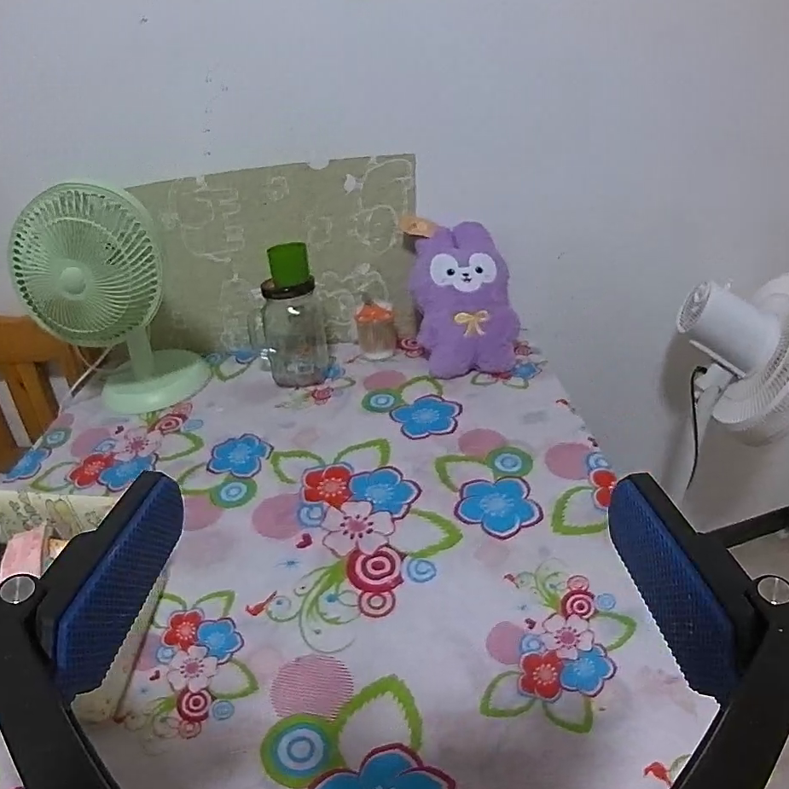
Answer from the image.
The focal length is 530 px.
The answer for where the green desk fan is vertically in the image relative to the cloth at (x=405, y=642) is up.
To get to the spot where the purple plush bunny at (x=457, y=281) is, the green desk fan at (x=83, y=246) should go, by the camera's axes, 17.5 inches to the right, 1.2 inches down and 6.6 inches forward.
To place the cloth at (x=405, y=642) at the green desk fan, the robot would have to move it horizontally to the left in the image.
